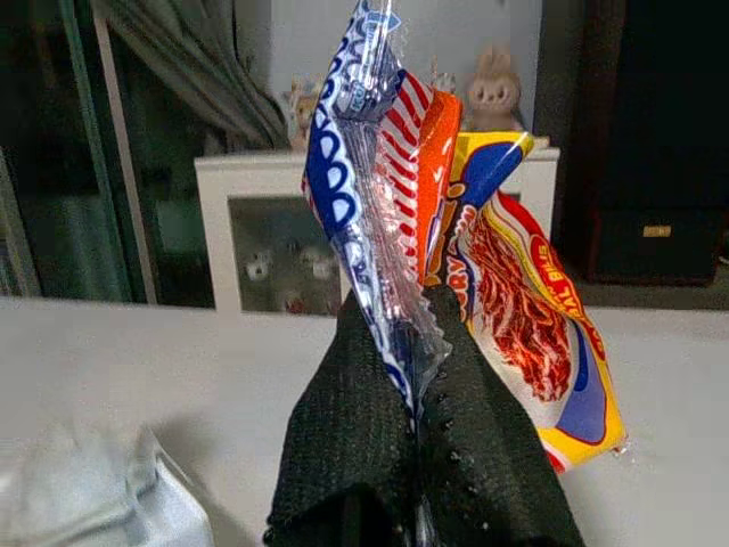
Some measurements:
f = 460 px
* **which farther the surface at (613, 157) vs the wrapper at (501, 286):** the surface at (613, 157)
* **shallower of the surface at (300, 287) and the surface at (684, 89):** the surface at (684, 89)
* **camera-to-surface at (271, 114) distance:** 129 centimetres
